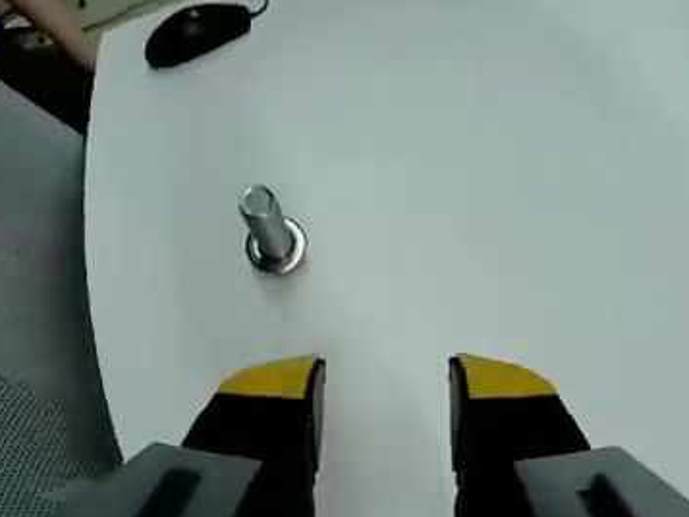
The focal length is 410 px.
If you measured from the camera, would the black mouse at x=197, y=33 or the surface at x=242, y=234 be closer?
The surface at x=242, y=234.

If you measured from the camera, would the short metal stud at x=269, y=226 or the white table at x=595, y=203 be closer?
The short metal stud.

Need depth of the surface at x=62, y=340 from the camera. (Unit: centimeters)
24.9 centimeters.

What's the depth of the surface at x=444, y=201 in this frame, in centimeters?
27.1 centimeters.

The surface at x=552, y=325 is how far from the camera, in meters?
0.231 meters.

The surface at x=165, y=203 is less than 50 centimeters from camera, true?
Yes.

